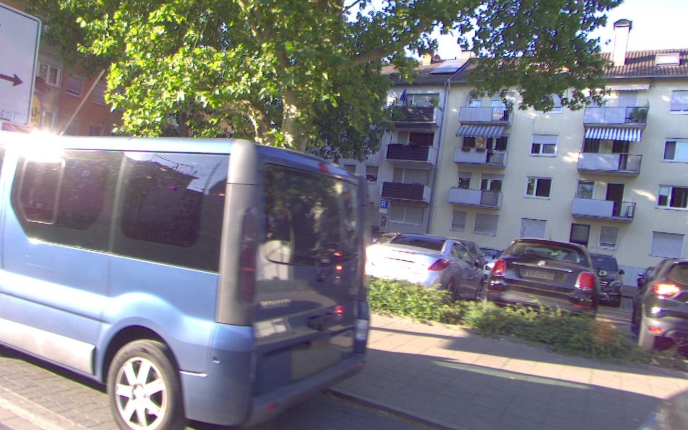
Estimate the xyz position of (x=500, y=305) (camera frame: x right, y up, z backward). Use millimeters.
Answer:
(2626, -1482, -8968)

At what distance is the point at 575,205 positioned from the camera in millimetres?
33908

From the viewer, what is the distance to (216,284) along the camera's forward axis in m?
2.90

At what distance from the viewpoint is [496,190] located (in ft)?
139

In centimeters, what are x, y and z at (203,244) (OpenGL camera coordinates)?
(-85, -17, -305)

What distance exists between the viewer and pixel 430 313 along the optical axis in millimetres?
8135

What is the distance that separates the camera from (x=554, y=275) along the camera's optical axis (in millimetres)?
8800

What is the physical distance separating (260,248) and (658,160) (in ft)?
119

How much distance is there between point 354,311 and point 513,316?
4.90 metres

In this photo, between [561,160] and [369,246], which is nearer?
[369,246]

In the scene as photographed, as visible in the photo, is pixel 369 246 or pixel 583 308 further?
pixel 583 308

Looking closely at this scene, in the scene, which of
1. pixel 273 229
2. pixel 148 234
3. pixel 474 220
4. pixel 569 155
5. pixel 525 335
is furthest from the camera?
pixel 474 220

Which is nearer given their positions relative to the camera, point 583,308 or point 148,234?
point 148,234

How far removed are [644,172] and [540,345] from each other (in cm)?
3077

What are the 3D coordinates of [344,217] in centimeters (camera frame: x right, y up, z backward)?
(0, -2, -390)

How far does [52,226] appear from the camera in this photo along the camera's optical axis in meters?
3.66

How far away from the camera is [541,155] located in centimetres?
3633

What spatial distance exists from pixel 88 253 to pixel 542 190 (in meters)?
41.1

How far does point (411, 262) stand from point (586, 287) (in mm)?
2899

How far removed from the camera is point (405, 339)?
700 centimetres

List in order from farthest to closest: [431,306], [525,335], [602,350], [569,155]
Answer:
[569,155] → [431,306] → [525,335] → [602,350]

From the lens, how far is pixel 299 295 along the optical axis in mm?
3321

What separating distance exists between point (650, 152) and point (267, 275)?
3629 cm
